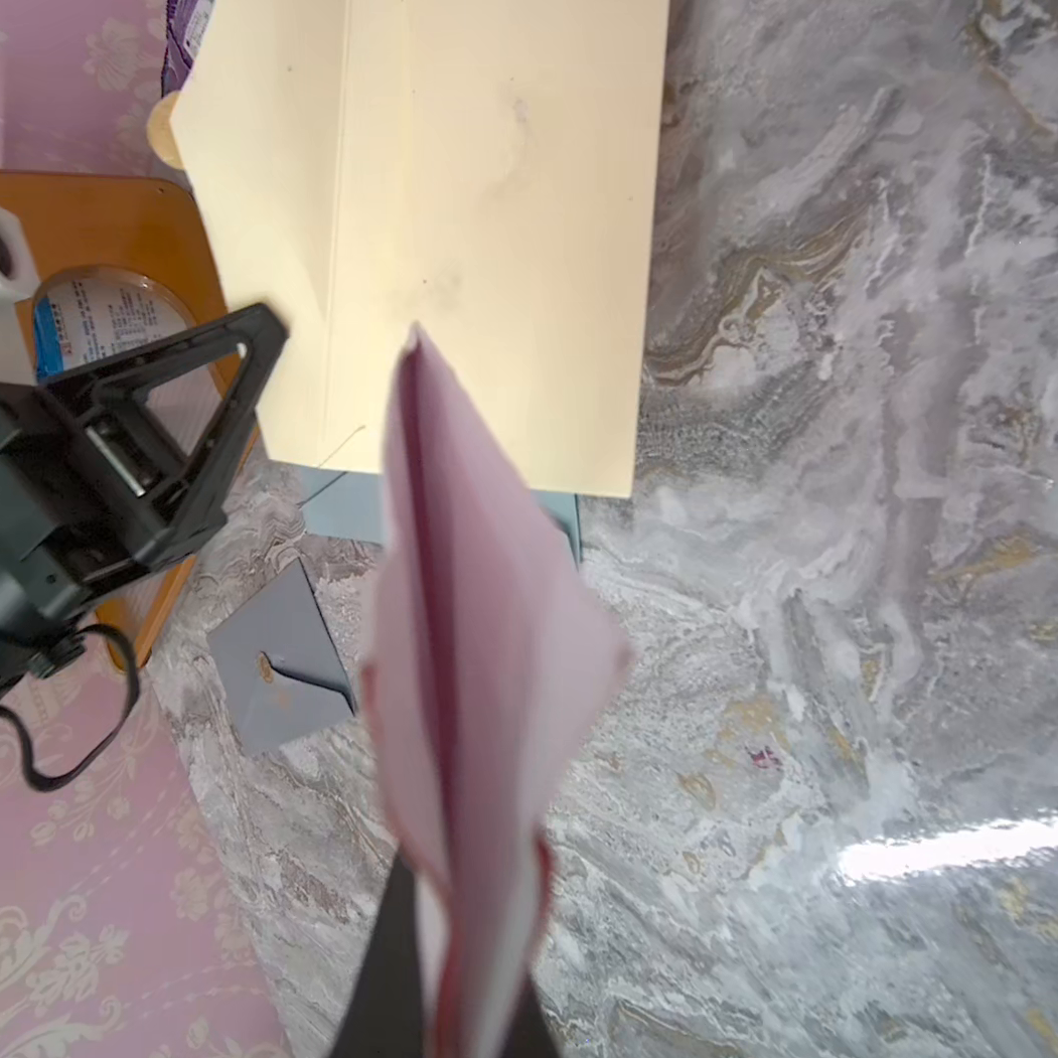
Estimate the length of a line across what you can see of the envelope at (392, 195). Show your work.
Real size ≈ 16.0 cm
Edges: (190, 182), (653, 214)
Size in the image = √((653 - 190)² + (214 - 182)²) = 464 px
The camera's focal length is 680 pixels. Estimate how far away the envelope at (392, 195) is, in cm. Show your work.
Distance from the camera = focal length · real size / size in the image = 680 · 16.0 / 464 = 23.4 cm
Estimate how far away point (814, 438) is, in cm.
21.7
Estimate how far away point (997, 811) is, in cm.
20.0
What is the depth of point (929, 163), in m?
0.182
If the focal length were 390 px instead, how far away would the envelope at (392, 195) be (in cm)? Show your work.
Distance from the camera = focal length · real size / size in the image = 390 · 16.0 / 464 = 13.4 cm
